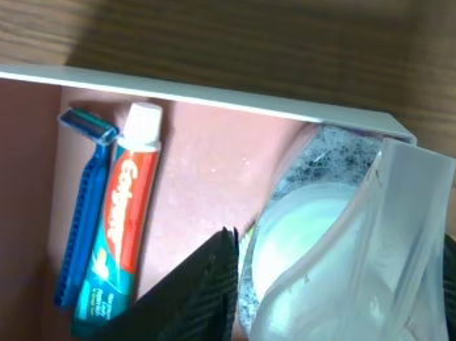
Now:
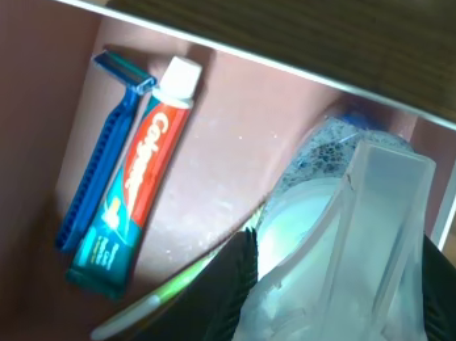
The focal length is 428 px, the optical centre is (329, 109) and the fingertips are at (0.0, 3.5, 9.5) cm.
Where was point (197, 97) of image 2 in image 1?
[165, 139]
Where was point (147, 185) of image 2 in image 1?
[129, 232]
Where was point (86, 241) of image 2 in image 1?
[82, 295]
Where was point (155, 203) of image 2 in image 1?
[143, 248]
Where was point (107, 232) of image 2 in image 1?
[99, 284]
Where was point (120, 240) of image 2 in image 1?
[113, 289]
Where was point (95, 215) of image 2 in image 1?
[87, 268]
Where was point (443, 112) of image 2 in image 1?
[409, 111]
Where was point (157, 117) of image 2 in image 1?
[124, 164]
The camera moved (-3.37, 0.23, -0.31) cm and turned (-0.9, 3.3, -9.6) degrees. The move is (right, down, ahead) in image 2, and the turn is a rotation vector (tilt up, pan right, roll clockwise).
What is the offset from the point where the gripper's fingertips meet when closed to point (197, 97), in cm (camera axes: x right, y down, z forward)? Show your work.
In image 1: (165, 139)
Lens distortion: small
Without the rotation = (165, 139) rotated by (0.9, -3.3, 9.6) degrees = (134, 102)
Shift in x = 134 − 197 = -63 px
Pixels from centre = 134 − 329 = -195 px
Depth = (focal length × move right − pixels from centre × move ahead) / shift = (428 × (-3.37) − (-195) × (-0.31)) / (-63) = (-1442.36 − 60.45) / (-63) = -1502.81 / (-63) = 23.9 cm
Right of the camera = (x − centre x) × depth / focal length = (197 − 329) × 23.9 / 428 = -7.4 cm
Down from the camera = (y − centre y) × depth / focal length = (97 − 109) × 23.9 / 428 = -0.7 cm
From the fingertips = (right, down, depth) − fingertips = (-7.4, -0.7, 23.9) − (0.0, 3.5, 9.5) = (-7.4, -4.2, 14.4) cm
Is that point where the fingertips would close? no
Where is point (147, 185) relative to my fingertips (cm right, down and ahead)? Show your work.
In image 1: (129, 232)
Lens distortion: small
Without the rotation = (129, 232) rotated by (0.9, -3.3, 9.6) degrees = (81, 190)
Shift in x = 81 − 147 = -66 px
Pixels from centre = 81 − 329 = -248 px
Depth = (focal length × move right − pixels from centre × move ahead) / shift = (428 × (-3.37) − (-248) × (-0.31)) / (-66) = (-1442.36 − 76.88) / (-66) = -1519.24 / (-66) = 23.0 cm
Right of the camera = (x − centre x) × depth / focal length = (147 − 329) × 23.0 / 428 = -9.8 cm
Down from the camera = (y − centre y) × depth / focal length = (185 − 109) × 23.0 / 428 = 4.1 cm
From the fingertips = (right, down, depth) − fingertips = (-9.8, 4.1, 23.0) − (0.0, 3.5, 9.5) = (-9.8, 0.6, 13.5) cm
Is that point where the fingertips would close? no
